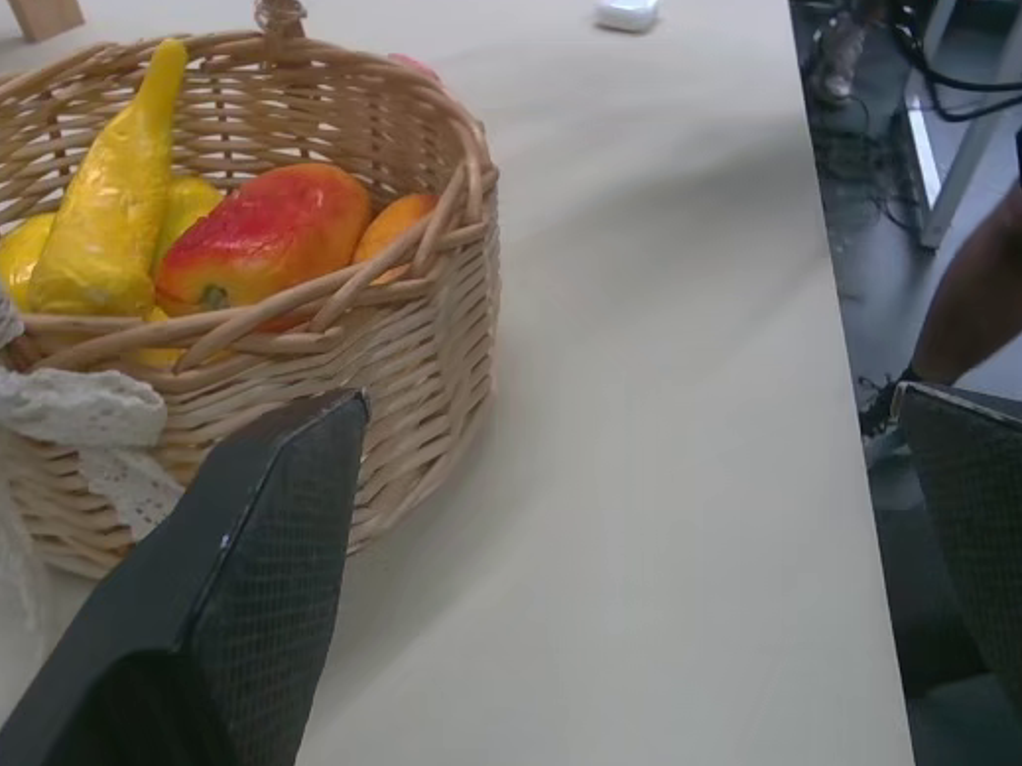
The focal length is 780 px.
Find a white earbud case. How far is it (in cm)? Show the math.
Position in the image: (629, 6)
Endpoints: (597, 4), (659, 15)
Span in pixels = √((659 − 597)² + (15 − 4)²) = 63 px
Physical span ≈ 5.2 cm
Distance = focal length × physical span / span in pixels = 780 × 5.2 / 63 = 64.4 cm
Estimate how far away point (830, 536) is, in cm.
26.0
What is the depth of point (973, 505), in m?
0.09
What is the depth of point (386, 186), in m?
0.32
